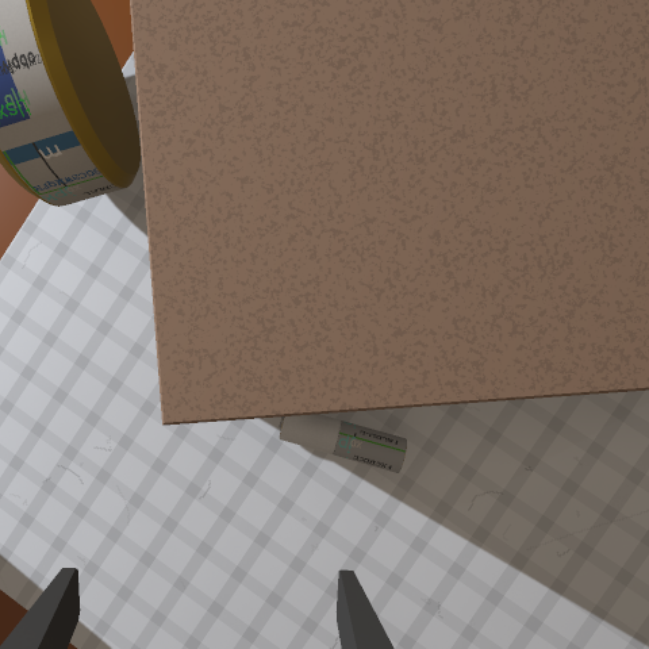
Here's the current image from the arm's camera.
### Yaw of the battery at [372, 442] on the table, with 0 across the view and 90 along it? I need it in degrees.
15

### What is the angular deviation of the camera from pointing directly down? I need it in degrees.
2

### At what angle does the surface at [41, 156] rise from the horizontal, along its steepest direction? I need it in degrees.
57

